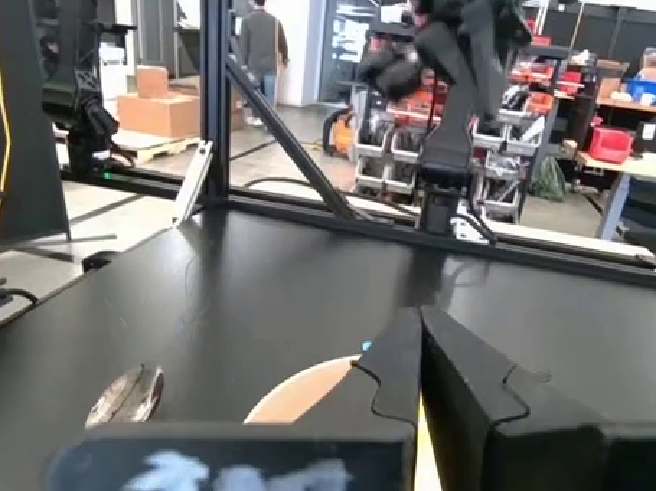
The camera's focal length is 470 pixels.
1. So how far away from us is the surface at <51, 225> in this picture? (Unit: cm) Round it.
244 centimetres
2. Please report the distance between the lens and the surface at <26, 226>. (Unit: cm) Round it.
236 centimetres
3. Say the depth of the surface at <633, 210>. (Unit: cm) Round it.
243 centimetres
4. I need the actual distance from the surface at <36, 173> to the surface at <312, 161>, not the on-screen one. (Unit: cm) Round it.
211 centimetres
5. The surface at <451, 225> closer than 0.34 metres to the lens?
no
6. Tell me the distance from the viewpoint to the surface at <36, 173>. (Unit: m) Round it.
2.33 metres
